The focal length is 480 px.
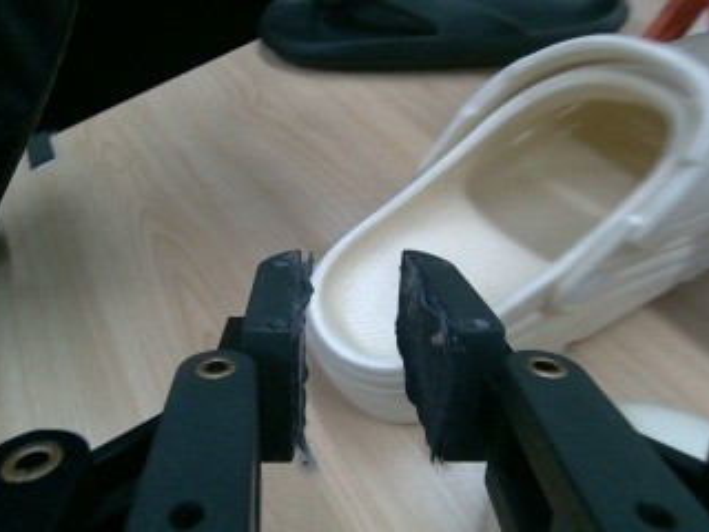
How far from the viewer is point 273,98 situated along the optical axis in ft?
1.242

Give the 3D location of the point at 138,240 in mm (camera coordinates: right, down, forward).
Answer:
(-140, -17, 301)

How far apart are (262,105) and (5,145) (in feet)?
0.603

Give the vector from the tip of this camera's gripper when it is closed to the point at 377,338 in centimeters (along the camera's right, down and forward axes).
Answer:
(1.0, 2.4, 9.1)

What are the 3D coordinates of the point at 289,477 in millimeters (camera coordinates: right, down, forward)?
(-28, 91, 206)

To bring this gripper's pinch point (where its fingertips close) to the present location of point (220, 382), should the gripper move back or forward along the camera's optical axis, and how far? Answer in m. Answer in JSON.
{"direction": "back", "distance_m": 0.046}

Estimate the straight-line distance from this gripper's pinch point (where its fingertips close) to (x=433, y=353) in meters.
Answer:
0.033

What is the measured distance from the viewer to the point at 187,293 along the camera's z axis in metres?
0.272

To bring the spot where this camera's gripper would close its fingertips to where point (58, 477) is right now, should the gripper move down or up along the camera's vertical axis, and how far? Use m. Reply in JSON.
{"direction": "down", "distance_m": 0.018}

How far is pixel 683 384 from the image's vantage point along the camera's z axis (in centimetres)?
21.4

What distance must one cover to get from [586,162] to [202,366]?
0.213m

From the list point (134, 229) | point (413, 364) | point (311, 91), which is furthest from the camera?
point (311, 91)

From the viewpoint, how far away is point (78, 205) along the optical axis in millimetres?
329

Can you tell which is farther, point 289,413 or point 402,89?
point 402,89

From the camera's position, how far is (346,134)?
34.0 cm

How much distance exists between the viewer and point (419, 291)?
0.303ft

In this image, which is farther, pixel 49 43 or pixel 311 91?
pixel 311 91

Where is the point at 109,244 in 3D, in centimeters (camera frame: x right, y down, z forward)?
(-16.1, -1.4, 30.3)

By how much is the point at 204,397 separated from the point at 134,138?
364 mm

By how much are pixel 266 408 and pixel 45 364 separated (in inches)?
9.46

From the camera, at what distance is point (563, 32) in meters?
0.341

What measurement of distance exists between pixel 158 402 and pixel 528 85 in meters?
0.229

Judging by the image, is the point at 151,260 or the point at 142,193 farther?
the point at 142,193

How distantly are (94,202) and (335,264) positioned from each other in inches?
8.58

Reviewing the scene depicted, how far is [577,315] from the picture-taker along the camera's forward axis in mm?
203

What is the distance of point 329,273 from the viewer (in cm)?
20.9

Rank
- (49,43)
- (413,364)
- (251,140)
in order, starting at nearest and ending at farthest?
1. (413,364)
2. (49,43)
3. (251,140)
